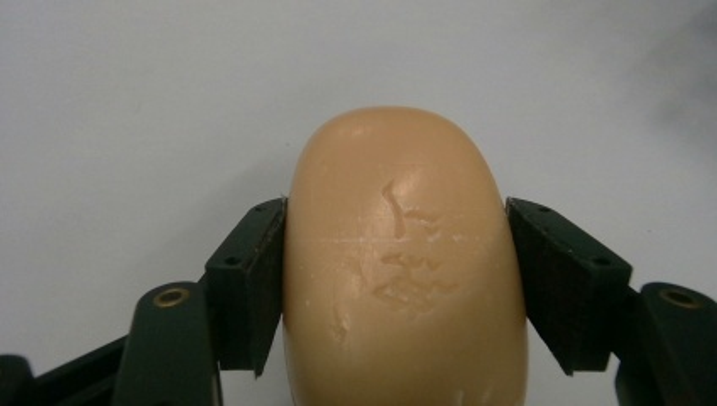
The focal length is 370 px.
1. From the camera's viewpoint, is the tan soap bar @ <406, 261> closer in than the point at <122, 225>? Return a boolean.
True
